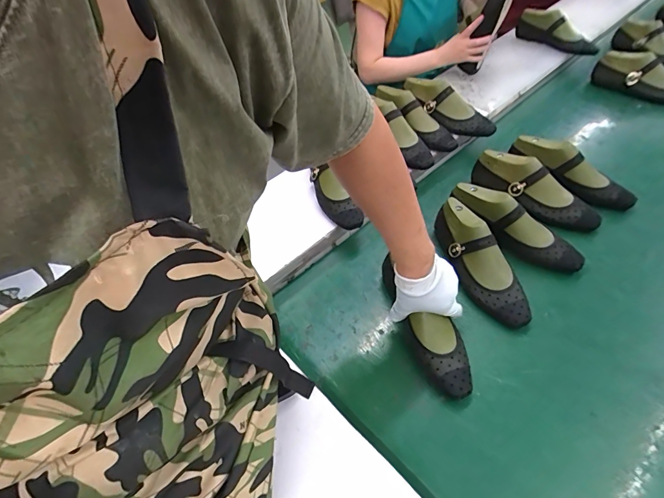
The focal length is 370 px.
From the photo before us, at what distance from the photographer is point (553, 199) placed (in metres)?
0.81

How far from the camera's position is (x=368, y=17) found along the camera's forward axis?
4.087 feet

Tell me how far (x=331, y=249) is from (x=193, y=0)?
2.153 feet

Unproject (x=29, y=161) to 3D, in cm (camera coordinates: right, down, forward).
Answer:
(-13.0, -3.7, 15.7)

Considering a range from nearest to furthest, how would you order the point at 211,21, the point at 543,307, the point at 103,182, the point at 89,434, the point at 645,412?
the point at 103,182, the point at 211,21, the point at 89,434, the point at 645,412, the point at 543,307

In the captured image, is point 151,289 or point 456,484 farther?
point 456,484

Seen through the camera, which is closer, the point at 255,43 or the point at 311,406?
the point at 255,43

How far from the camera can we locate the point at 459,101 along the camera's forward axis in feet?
3.40

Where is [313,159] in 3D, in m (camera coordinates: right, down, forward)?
(-0.020, -0.099, 0.408)

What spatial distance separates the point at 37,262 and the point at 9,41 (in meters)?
0.11

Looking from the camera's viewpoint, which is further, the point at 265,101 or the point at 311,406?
the point at 311,406

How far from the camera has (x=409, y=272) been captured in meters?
0.54

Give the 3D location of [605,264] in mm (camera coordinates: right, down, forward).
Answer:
(545, 32, 733)

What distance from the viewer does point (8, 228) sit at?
6.65 inches

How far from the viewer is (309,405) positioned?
0.55m

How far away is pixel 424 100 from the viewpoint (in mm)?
1025

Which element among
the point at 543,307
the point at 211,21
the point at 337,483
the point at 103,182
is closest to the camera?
the point at 103,182

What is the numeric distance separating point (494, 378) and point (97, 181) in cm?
62.3

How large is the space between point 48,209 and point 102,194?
2.5cm

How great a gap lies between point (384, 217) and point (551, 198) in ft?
1.70

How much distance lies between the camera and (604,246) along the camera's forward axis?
2.503 feet

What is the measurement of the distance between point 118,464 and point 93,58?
1.146ft

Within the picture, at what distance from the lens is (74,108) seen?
0.519 feet
